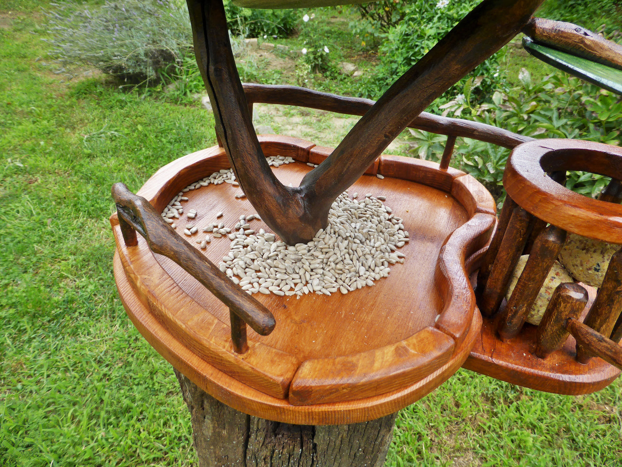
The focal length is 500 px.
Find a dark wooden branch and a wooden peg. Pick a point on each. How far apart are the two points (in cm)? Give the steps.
Dark wooden branch: at (364, 105), depth ≈ 64.1 cm
Wooden peg: at (531, 280), depth ≈ 44.6 cm
Offset across the image ≈ 24.3 cm
Depth offset = 64.1 - 44.6 = 19.5 cm
Total distance = sqrt(offset across the image^2 + depth offset^2) = sqrt(24.3^2 + 19.5^2) = 31.2 cm
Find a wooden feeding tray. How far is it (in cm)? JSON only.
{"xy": [319, 328], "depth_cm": 49.3}
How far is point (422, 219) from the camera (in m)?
0.65
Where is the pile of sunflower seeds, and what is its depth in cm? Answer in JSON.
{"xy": [311, 261], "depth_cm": 57.2}
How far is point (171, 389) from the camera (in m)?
0.85
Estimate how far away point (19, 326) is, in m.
0.89
